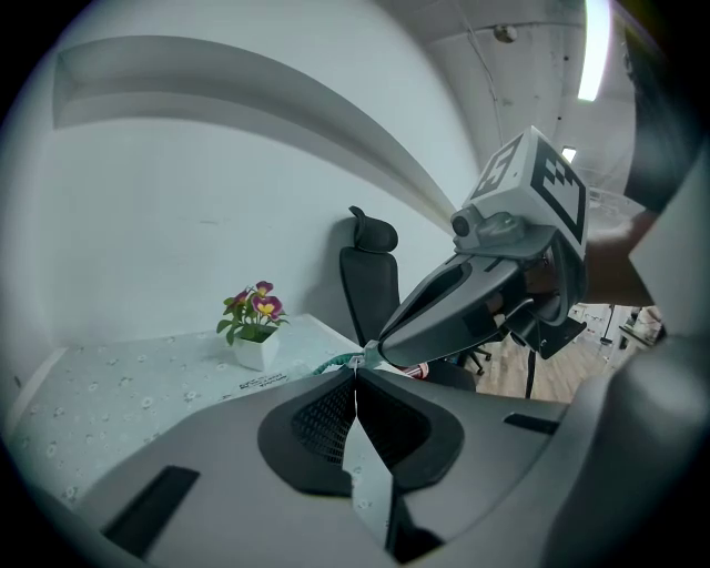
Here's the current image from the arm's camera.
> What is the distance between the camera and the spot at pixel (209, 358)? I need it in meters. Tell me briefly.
The depth of the spot at pixel (209, 358) is 0.259 m.
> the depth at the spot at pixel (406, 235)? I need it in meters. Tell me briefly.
Seen from the camera, the spot at pixel (406, 235) lies at a depth of 1.065 m.
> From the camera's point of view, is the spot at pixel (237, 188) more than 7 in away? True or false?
True
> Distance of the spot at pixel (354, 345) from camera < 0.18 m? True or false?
False
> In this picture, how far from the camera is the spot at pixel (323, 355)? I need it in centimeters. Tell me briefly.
The distance between the lens and the spot at pixel (323, 355) is 34.6 cm.
